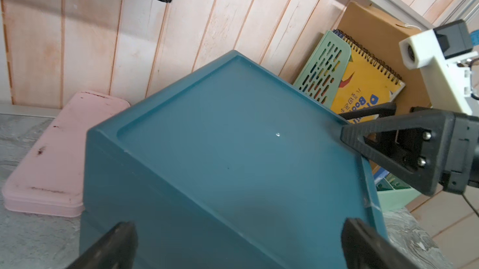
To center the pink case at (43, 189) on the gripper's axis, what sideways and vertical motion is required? 22.7 cm to the left, then 11.0 cm down
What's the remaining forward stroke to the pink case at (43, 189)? ~12.2 cm
